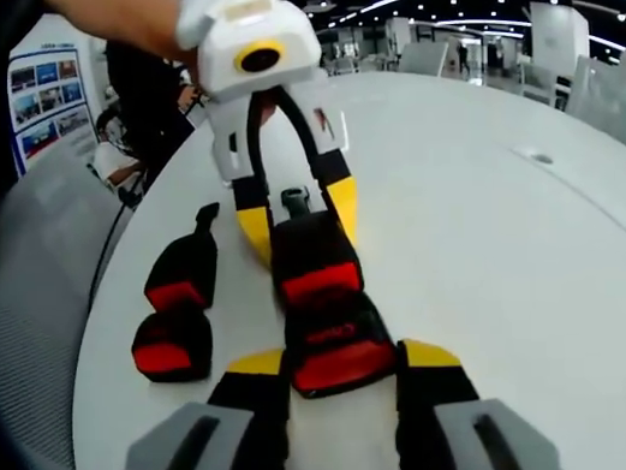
Need depth of the point at <170, 172> from the camera. I need it in cm. 47.2 cm.
Camera-to-point at <505, 65> range, in cm? 350.7 cm.
Which is more close to camera, the point at <529, 132> or the point at <547, 265>? The point at <547, 265>.
how far is it the point at <505, 65> to the point at <507, 73>
I need it in cm. 21.5 cm.
